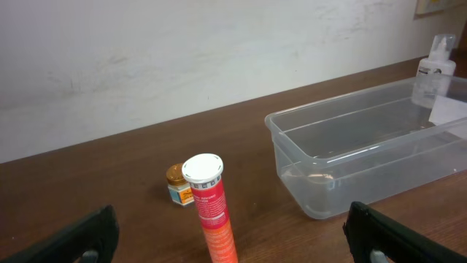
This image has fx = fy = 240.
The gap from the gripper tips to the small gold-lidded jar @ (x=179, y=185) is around 25.2 centimeters.
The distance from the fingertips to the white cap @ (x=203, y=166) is 9.2 centimeters.
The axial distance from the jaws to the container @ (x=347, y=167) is 13.0 centimeters.
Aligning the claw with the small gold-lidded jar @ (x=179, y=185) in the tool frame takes 7.7 centimeters left and 14.1 centimeters down.
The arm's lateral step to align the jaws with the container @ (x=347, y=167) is 11.7 centimeters right.
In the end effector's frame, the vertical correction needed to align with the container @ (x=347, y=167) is 6.7 centimeters down.
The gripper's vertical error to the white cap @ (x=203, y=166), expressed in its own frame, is 3.3 centimeters down.
